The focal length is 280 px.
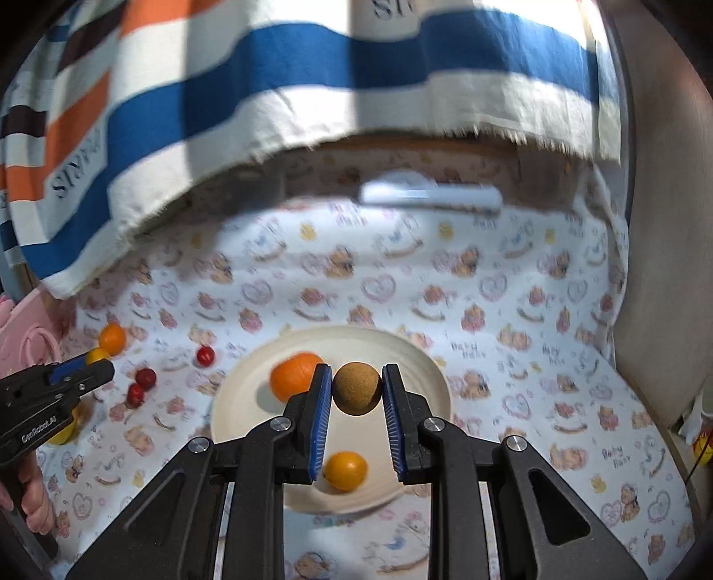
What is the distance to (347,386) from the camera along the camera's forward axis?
11.3cm

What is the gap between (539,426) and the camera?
18.6cm

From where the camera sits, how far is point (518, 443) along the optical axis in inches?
2.49

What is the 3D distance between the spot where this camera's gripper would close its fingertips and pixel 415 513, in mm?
111

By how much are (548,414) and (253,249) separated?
0.34 meters

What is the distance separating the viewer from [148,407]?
213 millimetres

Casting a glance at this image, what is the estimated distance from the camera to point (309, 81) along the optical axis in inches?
6.06

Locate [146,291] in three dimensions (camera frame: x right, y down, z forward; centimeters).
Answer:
(-28.6, -1.3, 29.1)

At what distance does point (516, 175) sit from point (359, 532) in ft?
1.29

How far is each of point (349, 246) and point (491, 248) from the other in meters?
0.15

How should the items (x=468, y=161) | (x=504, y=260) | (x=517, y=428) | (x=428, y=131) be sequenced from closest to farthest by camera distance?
1. (x=517, y=428)
2. (x=428, y=131)
3. (x=504, y=260)
4. (x=468, y=161)

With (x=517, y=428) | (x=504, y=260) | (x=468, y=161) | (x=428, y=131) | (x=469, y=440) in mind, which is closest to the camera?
(x=469, y=440)

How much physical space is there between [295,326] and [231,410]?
0.13 meters

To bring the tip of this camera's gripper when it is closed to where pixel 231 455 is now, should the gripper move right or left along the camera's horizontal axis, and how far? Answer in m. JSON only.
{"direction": "left", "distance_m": 0.038}

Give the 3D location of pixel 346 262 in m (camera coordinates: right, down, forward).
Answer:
(-0.011, -0.038, 0.267)

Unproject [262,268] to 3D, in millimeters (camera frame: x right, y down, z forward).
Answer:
(-98, -34, 271)

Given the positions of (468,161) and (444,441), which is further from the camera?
(468,161)

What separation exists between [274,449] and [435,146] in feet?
1.28

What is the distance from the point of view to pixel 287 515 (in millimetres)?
139

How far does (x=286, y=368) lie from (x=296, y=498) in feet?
0.33

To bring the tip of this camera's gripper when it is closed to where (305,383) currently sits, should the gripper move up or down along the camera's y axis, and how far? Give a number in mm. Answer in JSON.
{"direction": "down", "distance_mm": 27}

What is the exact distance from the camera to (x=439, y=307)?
0.969 ft

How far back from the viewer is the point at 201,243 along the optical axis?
0.855ft

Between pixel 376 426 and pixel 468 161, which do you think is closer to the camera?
pixel 376 426

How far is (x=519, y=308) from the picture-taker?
284mm

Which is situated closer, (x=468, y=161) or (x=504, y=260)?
(x=504, y=260)

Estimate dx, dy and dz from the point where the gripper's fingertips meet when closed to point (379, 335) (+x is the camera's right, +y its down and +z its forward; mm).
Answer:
(21, -2, 145)
